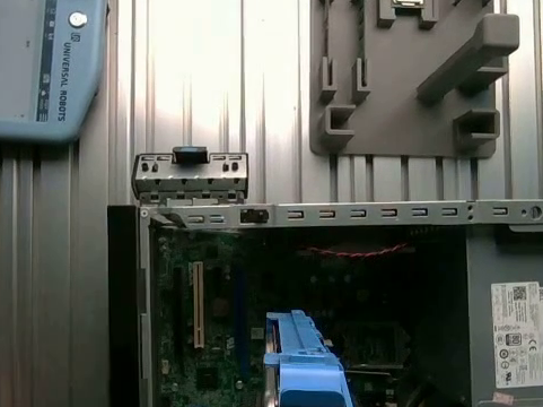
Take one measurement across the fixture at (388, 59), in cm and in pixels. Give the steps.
Actual size ≈ 20.1 cm
Edges: (312, 59), (507, 61)
Size in the image = sqrt((507 - 312)^2 + (61 - 59)^2) = 195 px
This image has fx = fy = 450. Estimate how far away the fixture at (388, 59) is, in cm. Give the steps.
Distance = focal length * actual size / size in the image = 450 * 20.1 / 195 = 46.4 cm
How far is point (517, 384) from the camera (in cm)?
32.9
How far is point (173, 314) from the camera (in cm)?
45.4
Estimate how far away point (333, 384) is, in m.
0.12
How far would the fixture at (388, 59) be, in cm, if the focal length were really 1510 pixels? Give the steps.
Distance = focal length * actual size / size in the image = 1510 * 20.1 / 195 = 155.6 cm
